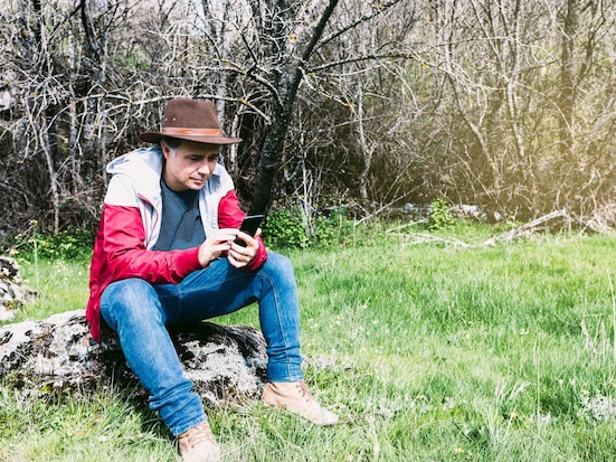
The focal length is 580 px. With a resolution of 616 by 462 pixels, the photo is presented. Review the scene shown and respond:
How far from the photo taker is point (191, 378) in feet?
9.54

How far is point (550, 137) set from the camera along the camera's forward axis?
9988 mm

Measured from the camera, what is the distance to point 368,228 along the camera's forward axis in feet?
31.2

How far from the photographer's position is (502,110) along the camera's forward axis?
10095 mm

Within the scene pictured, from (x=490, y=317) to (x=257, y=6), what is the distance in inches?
155

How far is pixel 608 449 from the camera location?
2373mm

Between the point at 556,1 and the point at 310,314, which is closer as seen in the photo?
the point at 310,314

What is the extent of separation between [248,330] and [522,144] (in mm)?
7619

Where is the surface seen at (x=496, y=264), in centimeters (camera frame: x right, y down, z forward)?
(191, 34, 587)

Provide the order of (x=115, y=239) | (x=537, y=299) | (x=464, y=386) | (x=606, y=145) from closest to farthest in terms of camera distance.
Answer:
1. (x=115, y=239)
2. (x=464, y=386)
3. (x=537, y=299)
4. (x=606, y=145)

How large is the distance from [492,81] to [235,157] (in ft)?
15.1

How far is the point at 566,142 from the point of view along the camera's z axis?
943 centimetres

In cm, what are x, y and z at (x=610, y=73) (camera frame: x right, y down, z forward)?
(476, -247, 905)

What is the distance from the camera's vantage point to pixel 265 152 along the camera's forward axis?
16.5ft

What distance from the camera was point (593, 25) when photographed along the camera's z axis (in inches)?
359

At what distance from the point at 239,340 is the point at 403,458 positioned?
128cm

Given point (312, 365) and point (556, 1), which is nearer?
point (312, 365)

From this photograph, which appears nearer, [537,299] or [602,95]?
[537,299]

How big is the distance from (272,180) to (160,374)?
112 inches

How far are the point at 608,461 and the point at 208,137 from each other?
221 cm

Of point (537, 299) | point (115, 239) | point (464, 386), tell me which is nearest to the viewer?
point (115, 239)

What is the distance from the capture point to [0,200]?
10.1 m

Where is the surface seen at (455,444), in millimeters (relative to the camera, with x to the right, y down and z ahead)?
(608, 880, 2393)
